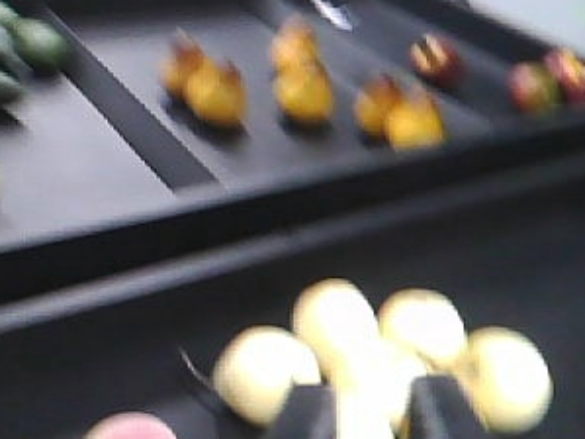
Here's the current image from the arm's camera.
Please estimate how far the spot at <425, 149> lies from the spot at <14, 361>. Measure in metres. 0.564 metres
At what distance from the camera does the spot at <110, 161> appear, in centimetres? 128.6 centimetres
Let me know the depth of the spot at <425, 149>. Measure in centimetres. 117.2 centimetres
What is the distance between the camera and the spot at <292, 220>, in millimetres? 1075 millimetres
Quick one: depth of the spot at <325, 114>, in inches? 55.2 inches
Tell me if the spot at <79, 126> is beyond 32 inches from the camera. yes
